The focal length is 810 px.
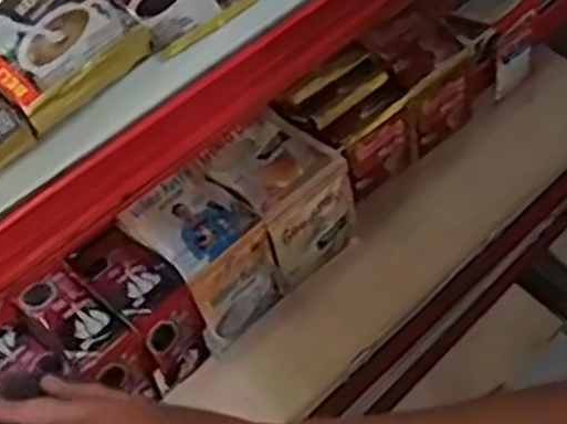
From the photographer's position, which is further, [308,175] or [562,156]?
[562,156]

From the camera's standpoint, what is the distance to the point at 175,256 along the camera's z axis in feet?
2.063

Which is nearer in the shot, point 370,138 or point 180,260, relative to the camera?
point 180,260

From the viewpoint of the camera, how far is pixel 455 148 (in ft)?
3.274

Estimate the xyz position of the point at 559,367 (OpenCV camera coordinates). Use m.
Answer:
(0.512, 0.289, 1.511)

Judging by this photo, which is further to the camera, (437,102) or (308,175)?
(437,102)

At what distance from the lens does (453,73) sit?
76.2cm

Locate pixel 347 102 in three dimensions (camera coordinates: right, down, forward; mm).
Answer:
(56, -96, 718)

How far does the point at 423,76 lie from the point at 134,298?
0.332m

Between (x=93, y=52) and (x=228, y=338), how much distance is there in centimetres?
32.5

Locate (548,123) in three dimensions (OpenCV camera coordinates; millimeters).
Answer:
(336, -112, 1054)

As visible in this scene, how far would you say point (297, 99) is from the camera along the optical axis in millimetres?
717

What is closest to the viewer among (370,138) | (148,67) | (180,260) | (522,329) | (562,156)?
(148,67)

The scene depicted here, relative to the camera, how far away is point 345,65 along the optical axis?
0.722m

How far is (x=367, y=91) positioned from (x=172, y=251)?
23.0 cm

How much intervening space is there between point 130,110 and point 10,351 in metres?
0.247

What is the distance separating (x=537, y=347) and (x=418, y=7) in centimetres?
95.1

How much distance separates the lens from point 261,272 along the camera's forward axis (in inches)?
27.11

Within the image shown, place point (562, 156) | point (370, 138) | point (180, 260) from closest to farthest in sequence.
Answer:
point (180, 260) → point (370, 138) → point (562, 156)

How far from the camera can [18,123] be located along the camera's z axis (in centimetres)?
40.1

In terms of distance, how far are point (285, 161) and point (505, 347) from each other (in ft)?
3.092

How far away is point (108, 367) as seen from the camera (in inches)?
23.35

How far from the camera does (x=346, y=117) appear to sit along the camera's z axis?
71.9 centimetres
